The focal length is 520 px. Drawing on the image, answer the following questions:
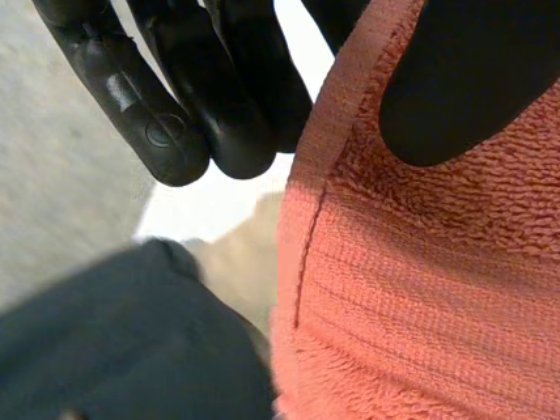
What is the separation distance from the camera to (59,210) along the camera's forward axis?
21.28 inches

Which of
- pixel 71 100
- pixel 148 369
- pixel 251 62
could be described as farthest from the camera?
pixel 71 100

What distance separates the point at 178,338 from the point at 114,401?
39mm

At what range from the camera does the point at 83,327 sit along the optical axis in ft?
0.921

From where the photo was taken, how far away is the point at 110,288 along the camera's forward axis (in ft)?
0.981

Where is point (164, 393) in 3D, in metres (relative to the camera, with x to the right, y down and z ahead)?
(-0.051, 0.082, 0.234)

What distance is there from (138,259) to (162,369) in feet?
0.285

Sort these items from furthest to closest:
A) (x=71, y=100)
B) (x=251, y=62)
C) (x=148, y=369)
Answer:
(x=71, y=100) > (x=148, y=369) > (x=251, y=62)

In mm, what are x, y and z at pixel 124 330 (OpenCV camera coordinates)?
(-79, 62, 270)

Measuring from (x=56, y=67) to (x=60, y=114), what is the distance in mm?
46

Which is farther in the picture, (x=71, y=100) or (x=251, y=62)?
(x=71, y=100)

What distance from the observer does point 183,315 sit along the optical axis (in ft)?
0.884

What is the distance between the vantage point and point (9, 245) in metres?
0.526

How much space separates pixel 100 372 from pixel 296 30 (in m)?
0.317

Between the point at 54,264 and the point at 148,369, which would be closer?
the point at 148,369

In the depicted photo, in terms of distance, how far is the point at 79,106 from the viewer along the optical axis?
0.523 meters

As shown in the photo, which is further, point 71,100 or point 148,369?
point 71,100

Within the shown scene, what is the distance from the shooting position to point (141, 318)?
0.897ft

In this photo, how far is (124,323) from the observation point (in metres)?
0.273

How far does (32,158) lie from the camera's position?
51.5 cm

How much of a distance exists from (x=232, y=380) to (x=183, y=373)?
0.024 m

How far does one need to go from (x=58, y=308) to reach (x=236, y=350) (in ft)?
0.386

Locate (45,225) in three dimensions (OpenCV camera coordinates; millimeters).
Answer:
(-241, 16, 537)
